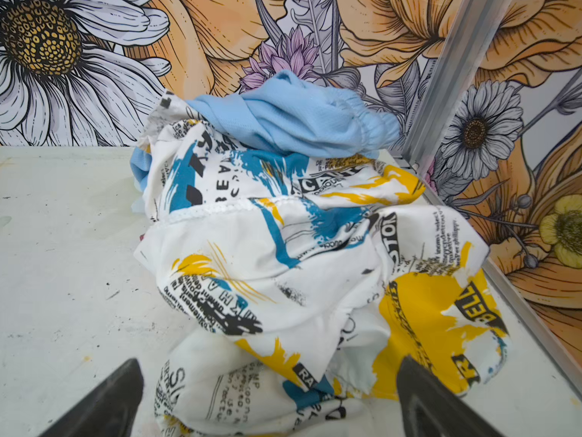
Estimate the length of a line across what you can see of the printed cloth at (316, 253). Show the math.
Physical size ≈ 20.0 cm
Edge pixels: (154, 274), (476, 233)
Size in the image = √((476 − 154)² + (274 − 233)²) = 325 px
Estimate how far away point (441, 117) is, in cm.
40.6
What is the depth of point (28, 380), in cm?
17.7
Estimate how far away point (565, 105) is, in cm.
25.8
